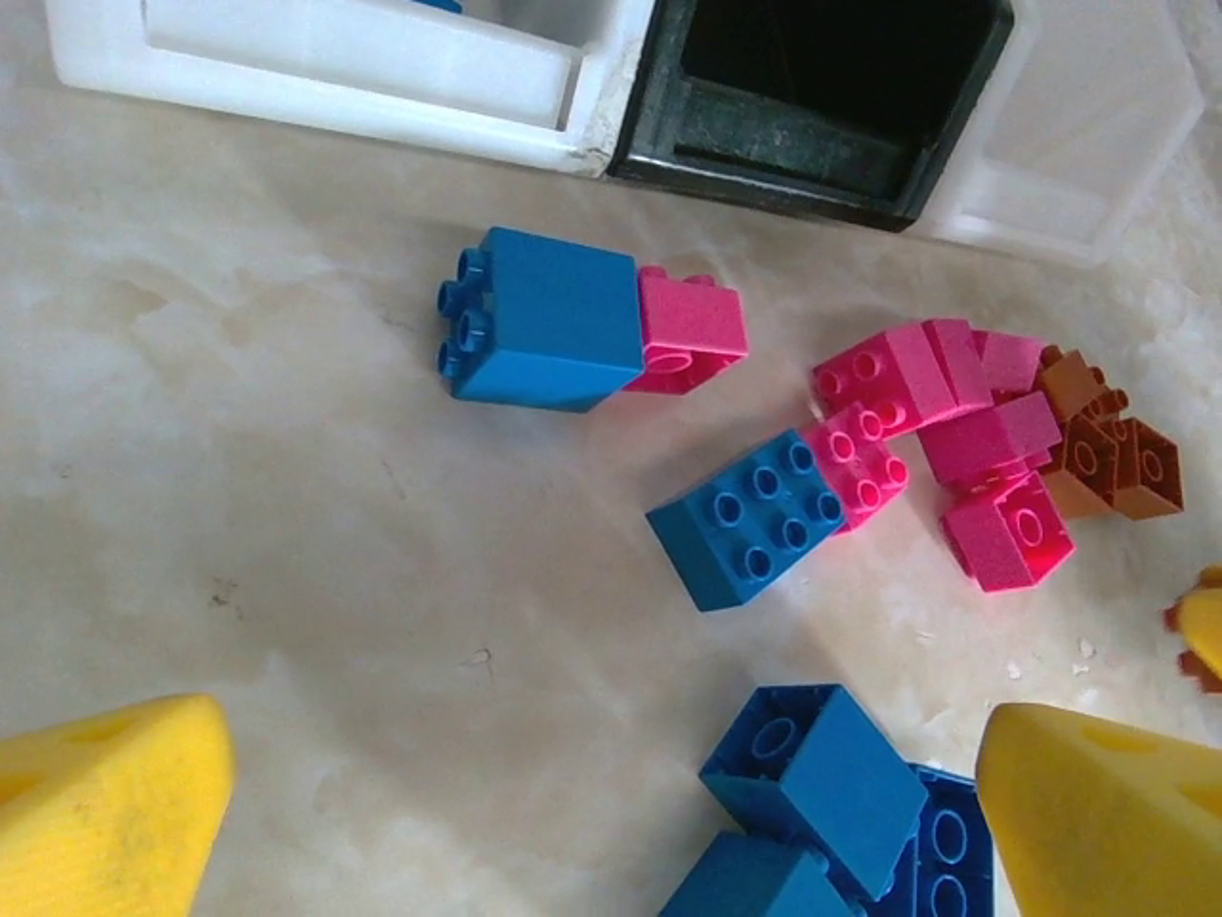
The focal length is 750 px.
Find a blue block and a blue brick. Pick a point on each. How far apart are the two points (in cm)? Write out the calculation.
Blue block: pixel (541, 310), depth ≈ 17.2 cm
Blue brick: pixel (804, 772), depth ≈ 17.2 cm
Gap across the image ≈ 12.2 cm
Depth gap = 17.2 - 17.2 = 0.0 cm
Straight-line distance = sqrt(gap across the image^2 + depth gap^2) = sqrt(12.2^2 + 0.0^2) = 12.2 cm
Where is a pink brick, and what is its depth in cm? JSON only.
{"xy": [694, 323], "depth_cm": 19.3}
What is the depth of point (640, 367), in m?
0.181
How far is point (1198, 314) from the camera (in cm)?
41.8
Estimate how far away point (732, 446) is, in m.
0.230
